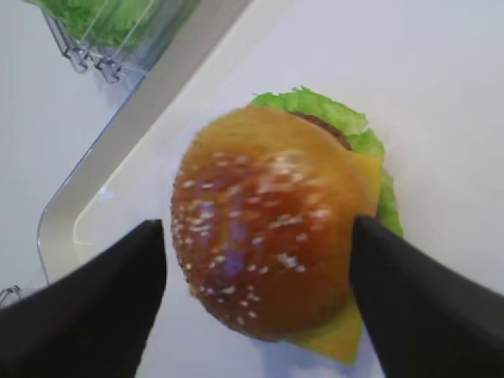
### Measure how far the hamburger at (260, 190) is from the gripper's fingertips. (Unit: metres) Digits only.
0.02

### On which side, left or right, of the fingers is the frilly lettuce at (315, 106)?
right

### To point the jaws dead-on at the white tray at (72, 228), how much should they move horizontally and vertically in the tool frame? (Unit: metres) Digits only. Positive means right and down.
(-0.15, 0.10)

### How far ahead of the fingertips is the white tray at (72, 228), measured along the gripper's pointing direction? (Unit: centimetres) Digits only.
19

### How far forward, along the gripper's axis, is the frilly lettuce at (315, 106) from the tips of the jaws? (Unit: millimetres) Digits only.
79

